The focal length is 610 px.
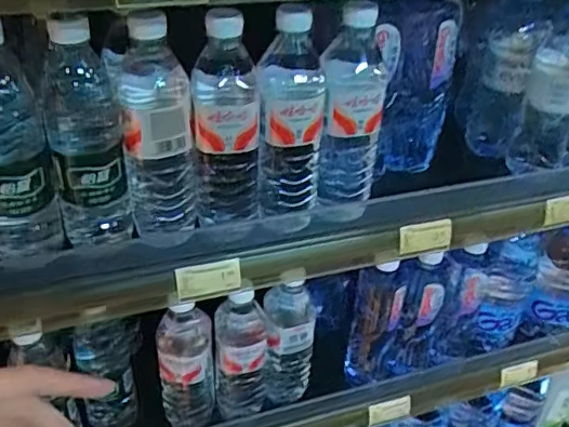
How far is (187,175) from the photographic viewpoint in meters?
0.58

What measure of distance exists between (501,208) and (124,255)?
1.433ft

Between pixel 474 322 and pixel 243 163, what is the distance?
47.9 centimetres

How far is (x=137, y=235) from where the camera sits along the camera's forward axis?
0.61 m

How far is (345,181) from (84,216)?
0.26 metres

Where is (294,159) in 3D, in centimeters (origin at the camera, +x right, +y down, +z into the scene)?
(1.0, -5.3, 59.8)

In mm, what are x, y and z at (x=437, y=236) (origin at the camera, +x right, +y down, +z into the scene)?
(175, 26, 696)

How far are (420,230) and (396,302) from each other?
0.14 metres

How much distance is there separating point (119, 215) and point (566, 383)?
0.87 m

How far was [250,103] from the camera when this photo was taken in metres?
0.55

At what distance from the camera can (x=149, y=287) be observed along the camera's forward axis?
1.992 feet

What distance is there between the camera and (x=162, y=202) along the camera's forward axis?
59.2cm

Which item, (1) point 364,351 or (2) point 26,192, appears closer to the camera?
(2) point 26,192

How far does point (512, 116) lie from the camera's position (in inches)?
29.67

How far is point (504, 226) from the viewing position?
0.73m

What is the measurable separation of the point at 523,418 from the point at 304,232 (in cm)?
68.1

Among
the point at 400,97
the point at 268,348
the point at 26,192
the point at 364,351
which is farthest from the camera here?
the point at 364,351

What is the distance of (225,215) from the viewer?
2.010 feet

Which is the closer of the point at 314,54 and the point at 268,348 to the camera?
the point at 314,54

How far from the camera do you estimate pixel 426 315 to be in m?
0.81

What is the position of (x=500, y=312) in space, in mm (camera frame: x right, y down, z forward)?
(318, 146, 895)

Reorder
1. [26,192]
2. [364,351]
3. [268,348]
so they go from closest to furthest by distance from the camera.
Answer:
[26,192] → [268,348] → [364,351]

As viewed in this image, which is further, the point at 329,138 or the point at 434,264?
the point at 434,264
